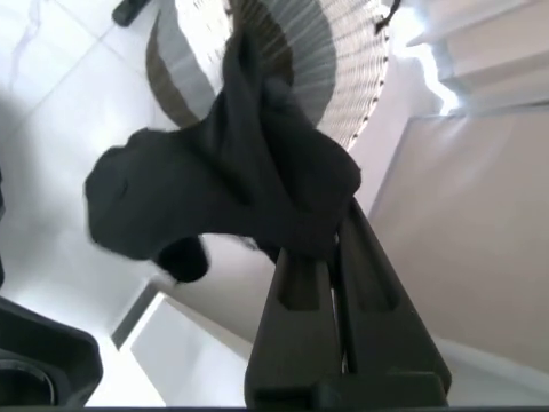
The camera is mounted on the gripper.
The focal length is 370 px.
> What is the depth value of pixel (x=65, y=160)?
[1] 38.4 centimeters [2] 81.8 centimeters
[2]
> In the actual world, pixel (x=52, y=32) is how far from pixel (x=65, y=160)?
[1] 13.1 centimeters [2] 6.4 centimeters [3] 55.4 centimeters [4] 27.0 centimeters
[4]
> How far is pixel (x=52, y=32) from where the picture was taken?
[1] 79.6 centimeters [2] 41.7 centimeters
[1]
